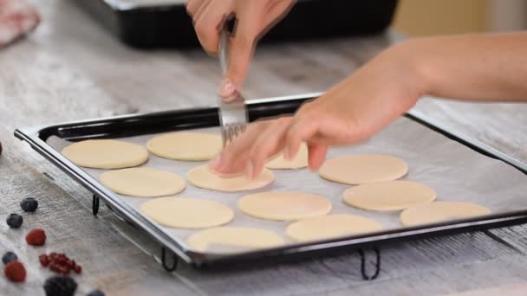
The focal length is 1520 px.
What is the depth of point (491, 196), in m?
1.234
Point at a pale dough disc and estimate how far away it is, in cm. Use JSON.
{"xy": [233, 239], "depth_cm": 112.1}
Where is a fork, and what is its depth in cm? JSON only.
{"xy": [233, 104], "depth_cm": 128.8}
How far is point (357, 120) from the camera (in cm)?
111.7
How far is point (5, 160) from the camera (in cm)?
136.0
